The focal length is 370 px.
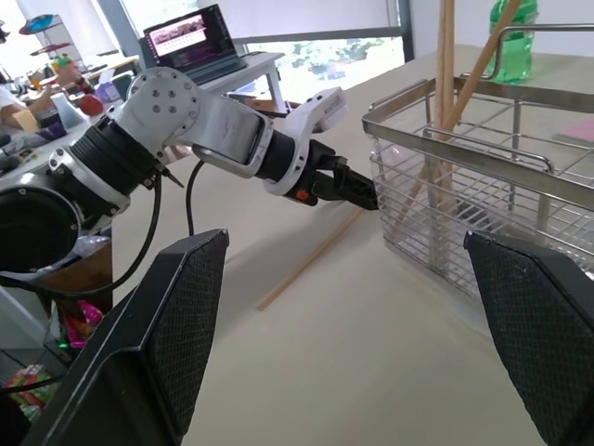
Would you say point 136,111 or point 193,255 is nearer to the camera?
point 193,255

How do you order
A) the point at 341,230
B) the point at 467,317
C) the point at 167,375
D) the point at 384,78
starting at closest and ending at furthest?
the point at 167,375 → the point at 467,317 → the point at 341,230 → the point at 384,78

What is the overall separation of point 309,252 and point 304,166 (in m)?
0.091

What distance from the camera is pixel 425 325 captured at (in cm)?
27.8

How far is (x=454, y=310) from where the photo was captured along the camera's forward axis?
0.281 meters

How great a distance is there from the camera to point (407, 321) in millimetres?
285

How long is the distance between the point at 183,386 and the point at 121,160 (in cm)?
26.1

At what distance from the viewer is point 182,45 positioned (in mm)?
1395

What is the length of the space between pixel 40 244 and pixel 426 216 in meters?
0.294

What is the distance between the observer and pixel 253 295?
35.6cm

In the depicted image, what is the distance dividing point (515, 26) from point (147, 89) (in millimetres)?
271

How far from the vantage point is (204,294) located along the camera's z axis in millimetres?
81

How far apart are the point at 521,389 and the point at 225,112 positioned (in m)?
0.285

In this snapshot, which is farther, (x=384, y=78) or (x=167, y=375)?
(x=384, y=78)

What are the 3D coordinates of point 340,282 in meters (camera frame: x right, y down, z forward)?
(0.045, 0.056, 0.339)

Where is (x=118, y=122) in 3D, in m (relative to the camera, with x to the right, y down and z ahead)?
(-0.135, -0.078, 0.284)

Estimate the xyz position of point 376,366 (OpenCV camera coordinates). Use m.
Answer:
(0.061, 0.104, 0.262)

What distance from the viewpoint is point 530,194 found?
0.767 ft

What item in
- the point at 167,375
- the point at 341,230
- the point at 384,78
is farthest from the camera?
the point at 384,78

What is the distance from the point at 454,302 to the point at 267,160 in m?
0.198

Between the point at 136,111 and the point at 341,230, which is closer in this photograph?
the point at 136,111

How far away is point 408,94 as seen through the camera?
288mm

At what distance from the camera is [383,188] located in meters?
0.315
